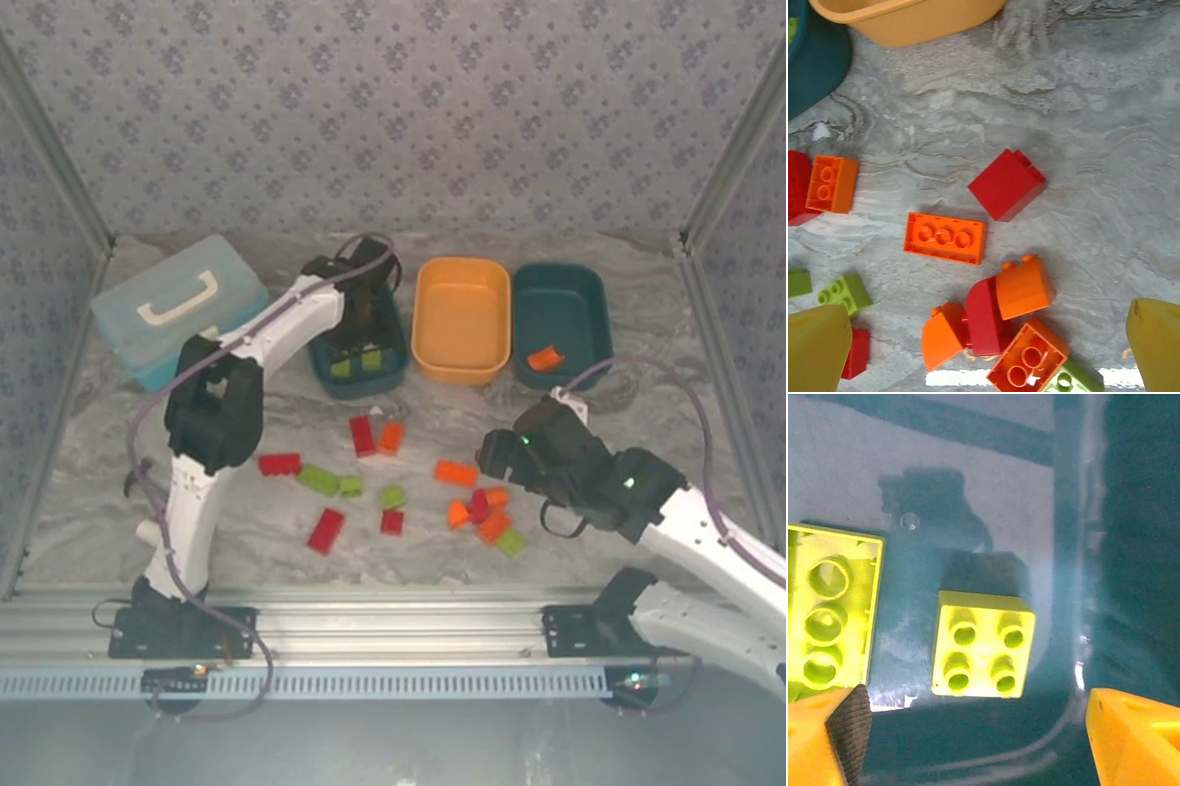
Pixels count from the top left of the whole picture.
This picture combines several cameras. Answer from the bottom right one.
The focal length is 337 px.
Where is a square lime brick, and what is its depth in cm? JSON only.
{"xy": [983, 656], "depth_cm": 10.9}
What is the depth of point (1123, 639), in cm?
11.9
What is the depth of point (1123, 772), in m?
0.072
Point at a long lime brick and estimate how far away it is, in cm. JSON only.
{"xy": [823, 616], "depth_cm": 10.9}
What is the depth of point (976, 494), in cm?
11.5
